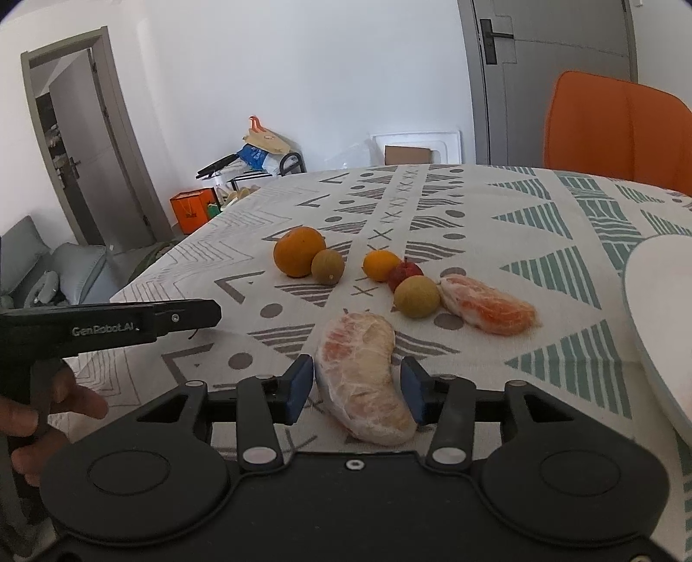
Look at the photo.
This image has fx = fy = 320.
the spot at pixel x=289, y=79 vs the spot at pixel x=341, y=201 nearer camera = the spot at pixel x=341, y=201
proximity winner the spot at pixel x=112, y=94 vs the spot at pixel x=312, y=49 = the spot at pixel x=312, y=49
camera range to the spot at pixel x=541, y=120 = 1.20m
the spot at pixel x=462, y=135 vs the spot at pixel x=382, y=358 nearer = the spot at pixel x=382, y=358
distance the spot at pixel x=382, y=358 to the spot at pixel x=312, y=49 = 1.81m
